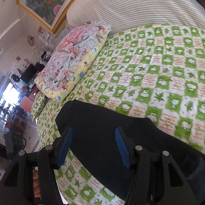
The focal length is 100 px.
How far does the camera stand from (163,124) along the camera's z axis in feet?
0.566

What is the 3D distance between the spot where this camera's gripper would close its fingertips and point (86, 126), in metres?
0.132

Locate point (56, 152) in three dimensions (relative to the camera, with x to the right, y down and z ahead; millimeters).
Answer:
(-39, 43, 68)

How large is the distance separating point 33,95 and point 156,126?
2.750 meters

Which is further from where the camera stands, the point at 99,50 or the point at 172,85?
the point at 99,50

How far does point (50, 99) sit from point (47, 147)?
62.7 cm

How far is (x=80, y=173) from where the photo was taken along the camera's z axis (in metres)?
0.203

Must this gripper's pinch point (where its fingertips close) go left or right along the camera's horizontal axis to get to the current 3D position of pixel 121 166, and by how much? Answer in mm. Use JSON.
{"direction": "right", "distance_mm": 51}

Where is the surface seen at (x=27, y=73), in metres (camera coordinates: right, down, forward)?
(-2.060, -0.832, 2.017)

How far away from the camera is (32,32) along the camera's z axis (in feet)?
4.297

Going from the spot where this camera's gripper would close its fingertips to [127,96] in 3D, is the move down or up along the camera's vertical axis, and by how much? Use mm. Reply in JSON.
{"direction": "up", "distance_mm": 54}

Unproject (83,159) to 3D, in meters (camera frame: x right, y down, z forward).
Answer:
(-0.044, 0.141, 0.210)

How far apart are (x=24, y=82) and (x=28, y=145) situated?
222.3 centimetres

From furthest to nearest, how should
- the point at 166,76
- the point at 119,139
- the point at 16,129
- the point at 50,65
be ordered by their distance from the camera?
the point at 16,129, the point at 50,65, the point at 166,76, the point at 119,139

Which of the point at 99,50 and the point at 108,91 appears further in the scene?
the point at 99,50

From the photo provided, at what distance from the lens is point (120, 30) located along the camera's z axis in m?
0.407

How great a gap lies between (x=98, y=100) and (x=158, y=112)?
19.7cm

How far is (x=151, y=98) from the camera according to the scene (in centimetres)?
21.7

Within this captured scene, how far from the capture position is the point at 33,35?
1435 millimetres

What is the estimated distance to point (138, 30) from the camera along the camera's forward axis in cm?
32.4

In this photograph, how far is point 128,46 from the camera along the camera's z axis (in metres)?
0.373

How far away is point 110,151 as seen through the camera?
7.49 inches

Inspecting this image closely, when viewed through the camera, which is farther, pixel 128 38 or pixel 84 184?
pixel 128 38

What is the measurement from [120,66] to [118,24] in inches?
10.54

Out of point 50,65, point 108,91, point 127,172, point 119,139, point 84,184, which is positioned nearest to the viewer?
point 119,139

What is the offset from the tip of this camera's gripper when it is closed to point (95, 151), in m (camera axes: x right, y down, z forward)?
(-0.004, 0.075, 0.079)

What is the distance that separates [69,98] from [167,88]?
16.15 inches
